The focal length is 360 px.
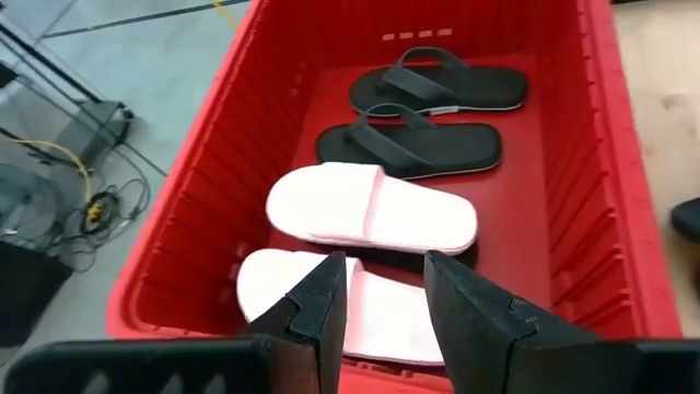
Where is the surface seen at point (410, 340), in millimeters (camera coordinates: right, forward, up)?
(60, 369, -147)

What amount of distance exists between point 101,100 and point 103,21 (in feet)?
5.300

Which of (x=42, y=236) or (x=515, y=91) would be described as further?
(x=42, y=236)

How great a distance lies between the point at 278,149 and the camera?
58.7 centimetres

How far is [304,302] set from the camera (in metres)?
0.071

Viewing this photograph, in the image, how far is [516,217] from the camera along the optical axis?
46.9 centimetres

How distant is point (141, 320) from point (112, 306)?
0.030 metres

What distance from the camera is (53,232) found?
2.044m

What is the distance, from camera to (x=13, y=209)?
6.855ft

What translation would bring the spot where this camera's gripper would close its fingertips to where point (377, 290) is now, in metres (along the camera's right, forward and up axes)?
(0.018, 0.285, -0.082)

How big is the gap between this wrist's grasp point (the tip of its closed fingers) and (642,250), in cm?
22.7

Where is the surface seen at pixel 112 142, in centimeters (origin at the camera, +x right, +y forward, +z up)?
(-162.1, 236.0, 38.6)

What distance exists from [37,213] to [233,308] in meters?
2.380

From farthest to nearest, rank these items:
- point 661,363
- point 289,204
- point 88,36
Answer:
point 88,36 → point 289,204 → point 661,363

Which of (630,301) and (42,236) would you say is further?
(42,236)

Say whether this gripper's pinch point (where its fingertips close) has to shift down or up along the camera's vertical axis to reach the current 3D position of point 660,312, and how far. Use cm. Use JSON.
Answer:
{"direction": "down", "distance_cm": 5.1}

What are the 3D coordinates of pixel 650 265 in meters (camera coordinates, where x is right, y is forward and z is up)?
(0.197, 0.232, -0.043)

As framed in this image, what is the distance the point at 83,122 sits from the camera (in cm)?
236.8

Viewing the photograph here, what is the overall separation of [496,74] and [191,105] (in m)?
2.192

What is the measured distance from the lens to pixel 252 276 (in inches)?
15.36

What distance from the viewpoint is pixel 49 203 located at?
2.136 meters

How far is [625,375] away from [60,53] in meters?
4.645

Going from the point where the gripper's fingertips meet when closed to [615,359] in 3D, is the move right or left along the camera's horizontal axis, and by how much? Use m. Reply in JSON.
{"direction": "right", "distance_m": 0.019}

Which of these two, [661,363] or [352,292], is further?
[352,292]

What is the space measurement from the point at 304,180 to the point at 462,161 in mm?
232

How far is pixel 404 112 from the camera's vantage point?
0.565 meters

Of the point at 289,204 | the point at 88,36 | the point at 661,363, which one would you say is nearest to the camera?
the point at 661,363
